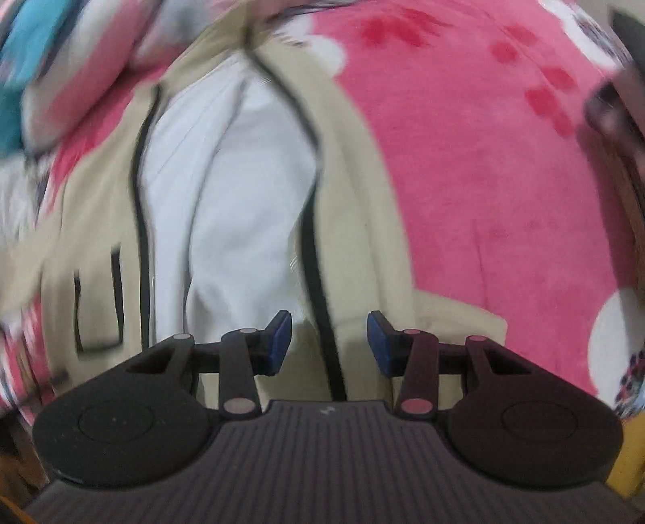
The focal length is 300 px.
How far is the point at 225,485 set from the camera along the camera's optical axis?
0.04 m

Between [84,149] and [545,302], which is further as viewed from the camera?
[84,149]

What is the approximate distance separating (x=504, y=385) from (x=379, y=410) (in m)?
0.03

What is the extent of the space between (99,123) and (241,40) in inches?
14.42

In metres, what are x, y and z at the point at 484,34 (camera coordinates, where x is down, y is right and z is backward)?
(-0.334, 0.225, -0.303)

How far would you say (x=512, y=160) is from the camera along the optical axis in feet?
0.82

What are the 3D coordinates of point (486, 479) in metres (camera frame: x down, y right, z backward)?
(0.038, 0.028, -0.038)

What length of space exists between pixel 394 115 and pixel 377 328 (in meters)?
0.26

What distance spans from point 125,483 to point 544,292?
0.28 metres

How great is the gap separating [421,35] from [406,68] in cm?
8.5

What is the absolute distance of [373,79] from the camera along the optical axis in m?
0.31

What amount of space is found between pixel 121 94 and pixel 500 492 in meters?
0.68

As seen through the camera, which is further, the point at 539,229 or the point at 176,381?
the point at 539,229

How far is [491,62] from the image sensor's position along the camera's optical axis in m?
0.29

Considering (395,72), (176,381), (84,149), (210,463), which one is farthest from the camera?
(84,149)

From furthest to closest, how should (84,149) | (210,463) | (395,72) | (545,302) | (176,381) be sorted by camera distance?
(84,149) → (395,72) → (545,302) → (176,381) → (210,463)

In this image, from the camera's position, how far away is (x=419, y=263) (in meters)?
0.24

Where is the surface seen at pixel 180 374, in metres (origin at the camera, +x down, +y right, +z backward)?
(0.028, -0.038, -0.067)

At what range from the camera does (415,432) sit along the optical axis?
0.170 feet

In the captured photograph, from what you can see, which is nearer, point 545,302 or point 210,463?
point 210,463

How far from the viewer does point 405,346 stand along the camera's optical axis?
0.318 feet

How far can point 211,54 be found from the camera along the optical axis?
324mm

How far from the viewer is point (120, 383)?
5.6 centimetres
